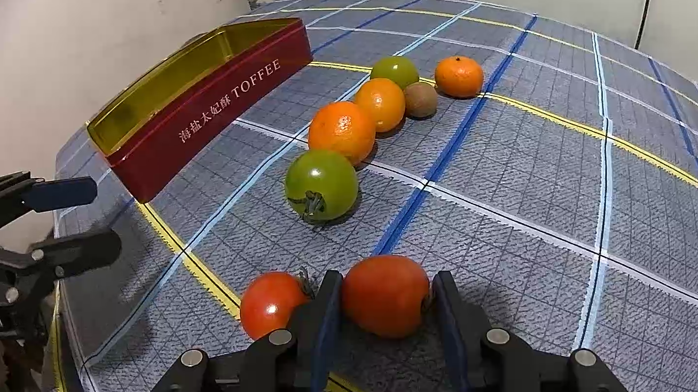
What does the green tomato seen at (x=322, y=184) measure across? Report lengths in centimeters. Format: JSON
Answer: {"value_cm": 3.5}
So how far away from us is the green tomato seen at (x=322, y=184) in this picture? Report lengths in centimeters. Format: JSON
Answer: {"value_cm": 13.5}
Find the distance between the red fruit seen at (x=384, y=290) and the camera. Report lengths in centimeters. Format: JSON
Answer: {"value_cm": 9.9}
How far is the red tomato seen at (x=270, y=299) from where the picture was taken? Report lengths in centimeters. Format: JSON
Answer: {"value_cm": 10.2}
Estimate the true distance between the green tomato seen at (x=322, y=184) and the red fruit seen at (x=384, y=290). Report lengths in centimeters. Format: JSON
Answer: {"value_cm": 5.9}
